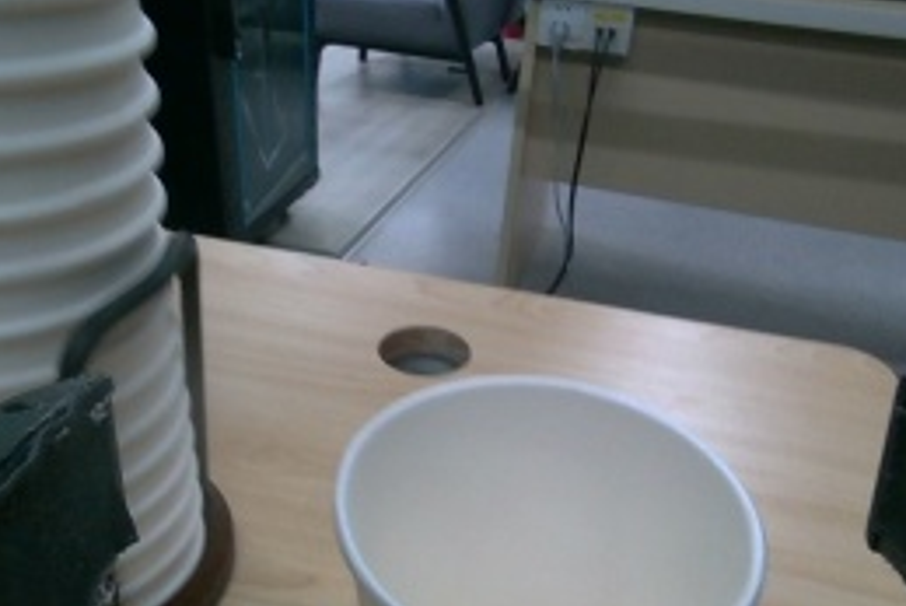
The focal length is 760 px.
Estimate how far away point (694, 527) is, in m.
0.17
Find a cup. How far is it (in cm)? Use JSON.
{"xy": [547, 583], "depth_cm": 21.5}
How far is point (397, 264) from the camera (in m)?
1.95
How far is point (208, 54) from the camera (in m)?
1.47
